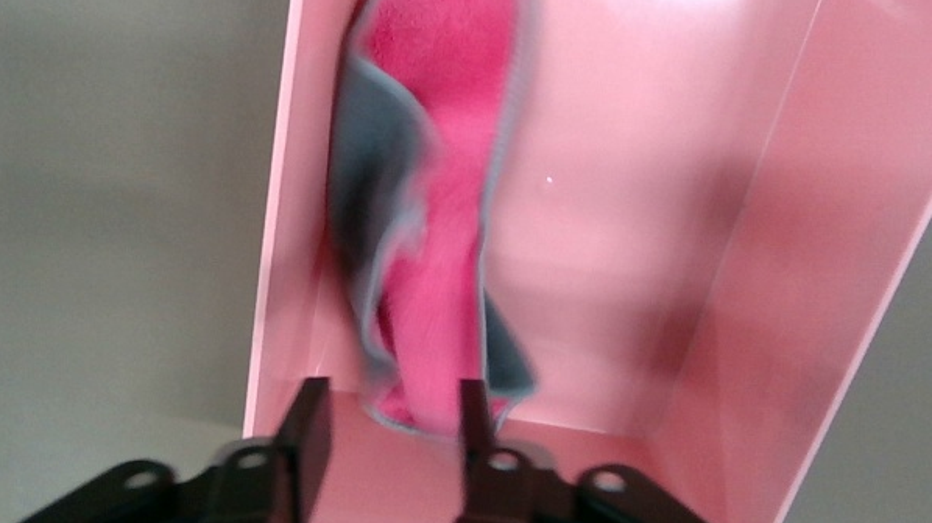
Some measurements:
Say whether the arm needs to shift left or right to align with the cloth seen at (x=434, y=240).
Right.

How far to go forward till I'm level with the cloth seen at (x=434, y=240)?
0.135 m.

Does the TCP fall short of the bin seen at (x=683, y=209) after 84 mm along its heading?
Yes.

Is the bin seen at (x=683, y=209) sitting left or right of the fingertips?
Right.

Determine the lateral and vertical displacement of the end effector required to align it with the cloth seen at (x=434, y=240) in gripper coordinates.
Right by 0.011 m, up by 0.022 m.

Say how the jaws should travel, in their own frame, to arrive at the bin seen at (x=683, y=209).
Right by 0.147 m, up by 0.033 m, forward by 0.168 m.

